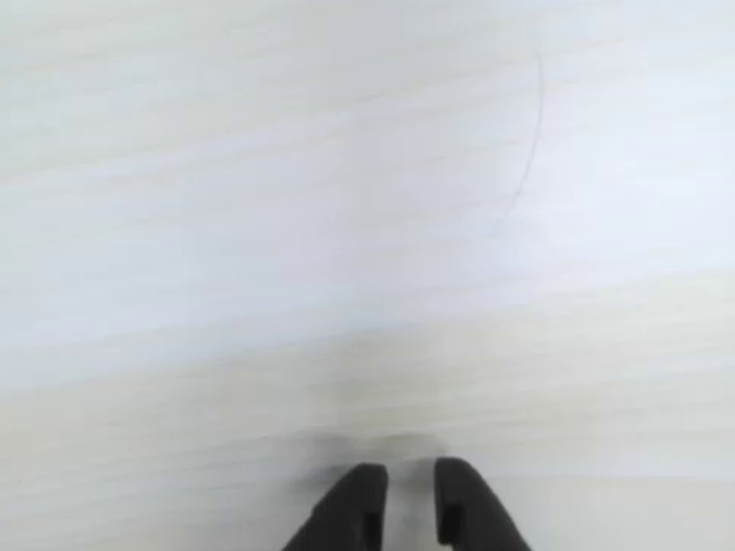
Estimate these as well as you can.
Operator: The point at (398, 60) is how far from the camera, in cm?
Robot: About 12.7 centimetres.
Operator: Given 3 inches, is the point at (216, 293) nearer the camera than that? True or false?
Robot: False.
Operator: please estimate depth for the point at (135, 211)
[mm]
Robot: About 127 millimetres.
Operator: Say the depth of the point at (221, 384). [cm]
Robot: About 12.2 centimetres.
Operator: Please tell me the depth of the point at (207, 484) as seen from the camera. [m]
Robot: About 0.120 metres.
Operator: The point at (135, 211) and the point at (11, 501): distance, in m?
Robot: About 0.078 metres.
